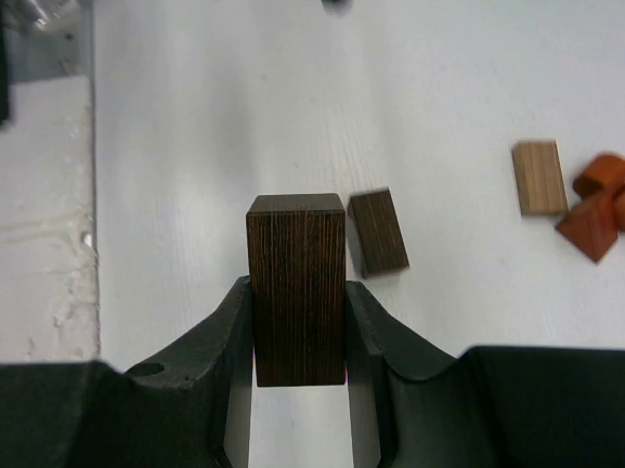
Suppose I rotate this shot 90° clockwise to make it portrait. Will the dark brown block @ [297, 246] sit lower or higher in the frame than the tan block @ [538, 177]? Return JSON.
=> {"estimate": "higher"}
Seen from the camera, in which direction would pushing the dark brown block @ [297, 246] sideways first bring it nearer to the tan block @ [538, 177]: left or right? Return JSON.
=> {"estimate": "right"}
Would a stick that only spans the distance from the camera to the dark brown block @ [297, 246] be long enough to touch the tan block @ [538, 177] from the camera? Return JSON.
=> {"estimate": "no"}
